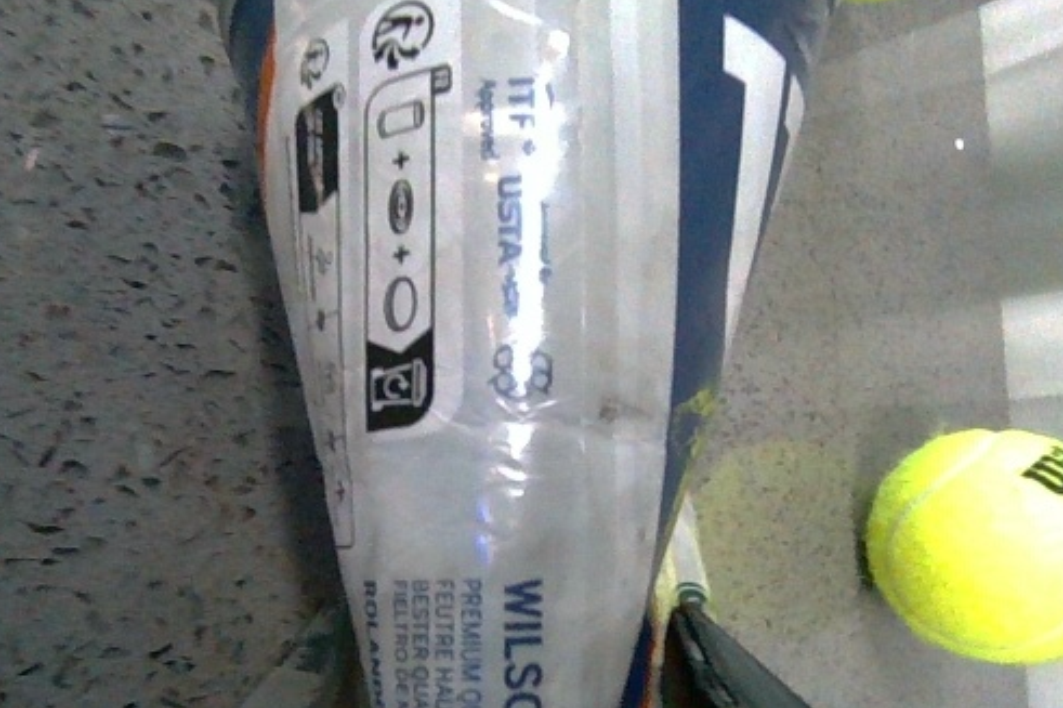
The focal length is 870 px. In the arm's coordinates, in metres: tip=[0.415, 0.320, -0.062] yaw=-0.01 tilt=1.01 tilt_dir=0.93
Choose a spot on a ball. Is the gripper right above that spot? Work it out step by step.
Ball: at (990, 527)
Spot straight below the gripper: (488, 628)
Gap right in the picture ≈ 0.186 m
Gap up in the picture ≈ 0.028 m
Picture right, in the arm's axes = (cos(yaw), sin(yaw)) = (cos(-0.01), sin(-0.01)) = (1.000, -0.010)
Picture up, in the arm's axes = (-sin(yaw), cos(yaw)) = (0.010, 1.000)
Move = gap right * picture right + gap up * picture up = 0.186 * (1.000, -0.010) + 0.028 * (0.010, 1.000) = (0.186, 0.026) m
Target = tip + move = (0.415, 0.320) + (0.186, 0.026) = (0.601, 0.346) m
Length of the move = sqrt(0.186^2 + 0.026^2) = 0.188 m
Lined up (within 0.02 m)? 0.188 >= 0.02, so no
